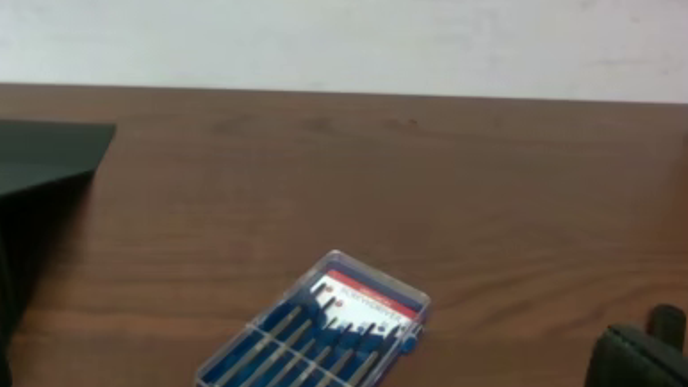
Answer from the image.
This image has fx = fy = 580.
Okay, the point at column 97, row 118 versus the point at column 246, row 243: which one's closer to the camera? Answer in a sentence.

The point at column 246, row 243 sits closer.

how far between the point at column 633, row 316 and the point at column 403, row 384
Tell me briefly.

Estimated: 16.3 cm.

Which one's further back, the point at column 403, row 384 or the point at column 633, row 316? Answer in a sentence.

It would be the point at column 633, row 316.

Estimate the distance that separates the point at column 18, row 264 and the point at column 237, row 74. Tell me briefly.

Approximately 30.9 cm.

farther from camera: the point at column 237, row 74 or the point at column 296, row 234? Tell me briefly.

The point at column 237, row 74, by depth.

